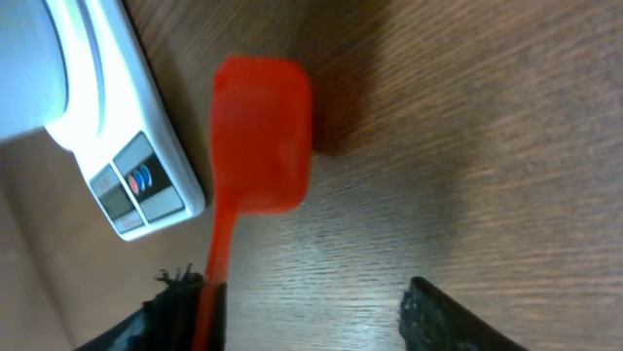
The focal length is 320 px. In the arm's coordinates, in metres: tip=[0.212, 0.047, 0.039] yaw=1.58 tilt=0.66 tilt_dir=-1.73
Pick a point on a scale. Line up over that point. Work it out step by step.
Scale: pixel (113, 128)
Spot straight below the gripper: (382, 227)
Error right in the image: about -0.193 m
Error up in the image: about 0.024 m
Image right, in the arm's axes = (cos(yaw), sin(yaw)) = (cos(1.58), sin(1.58)) = (-0.009, 1.000)
Image up, in the arm's axes = (-sin(yaw), cos(yaw)) = (-1.000, -0.009)
Move = error right * image right + error up * image up = -0.193 * (-0.009, 1.000) + 0.024 * (-1.000, -0.009) = (-0.022, -0.193) m
New position = tip + move = (0.212, 0.047) + (-0.022, -0.193) = (0.190, -0.146) m
Distance to move = sqrt((-0.022)^2 + (-0.193)^2) = 0.194 m
Lined up before the move (within 0.02 m)? 0.194 >= 0.02, so no
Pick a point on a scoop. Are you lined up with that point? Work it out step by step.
Scoop: pixel (243, 107)
Spot straight below the gripper: (382, 227)
Error right in the image: about -0.027 m
Error up in the image: about 0.052 m
Image right, in the arm's axes = (cos(yaw), sin(yaw)) = (cos(1.58), sin(1.58)) = (-0.009, 1.000)
Image up, in the arm's axes = (-sin(yaw), cos(yaw)) = (-1.000, -0.009)
Move = error right * image right + error up * image up = -0.027 * (-0.009, 1.000) + 0.052 * (-1.000, -0.009) = (-0.052, -0.027) m
New position = tip + move = (0.212, 0.047) + (-0.052, -0.027) = (0.160, 0.020) m
Distance to move = sqrt((-0.052)^2 + (-0.027)^2) = 0.059 m
Lined up (within 0.02 m)? 0.059 >= 0.02, so no
